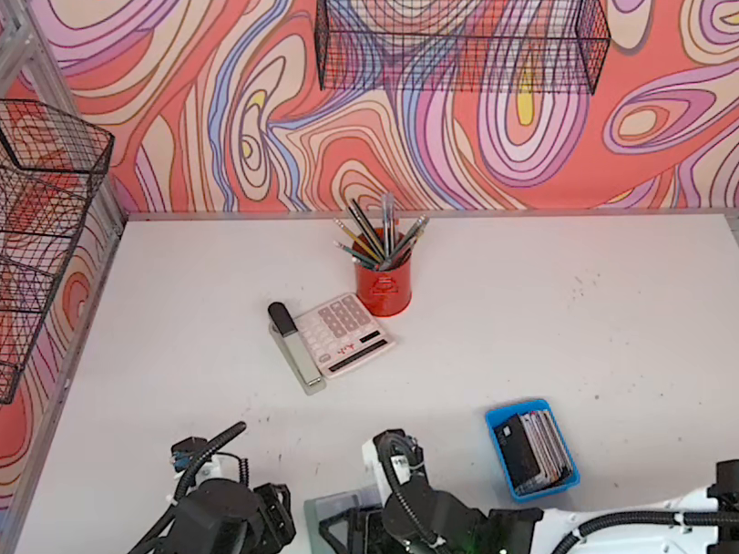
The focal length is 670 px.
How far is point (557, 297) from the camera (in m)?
1.125
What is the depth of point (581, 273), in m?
1.154
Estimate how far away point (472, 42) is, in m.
1.040
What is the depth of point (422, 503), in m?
0.616
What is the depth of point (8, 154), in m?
0.894
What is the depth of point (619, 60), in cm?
105.4
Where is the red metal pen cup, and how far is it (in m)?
(387, 293), 1.046 m
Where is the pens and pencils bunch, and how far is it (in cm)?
(386, 251), 106.3 cm
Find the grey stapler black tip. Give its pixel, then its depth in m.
(282, 324), 1.022 m
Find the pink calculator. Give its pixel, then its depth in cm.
(340, 335), 103.7 cm
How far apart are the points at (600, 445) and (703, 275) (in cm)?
39.7
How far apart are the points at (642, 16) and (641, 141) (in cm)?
23.6
